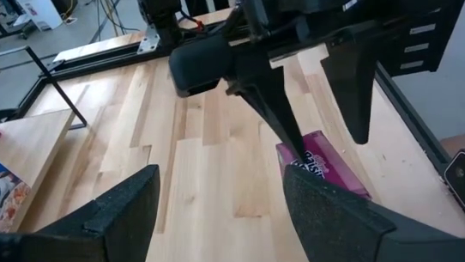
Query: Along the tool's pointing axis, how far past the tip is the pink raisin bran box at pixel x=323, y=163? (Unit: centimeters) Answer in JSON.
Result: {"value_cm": 9.2}
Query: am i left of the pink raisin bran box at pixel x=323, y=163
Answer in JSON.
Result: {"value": true}
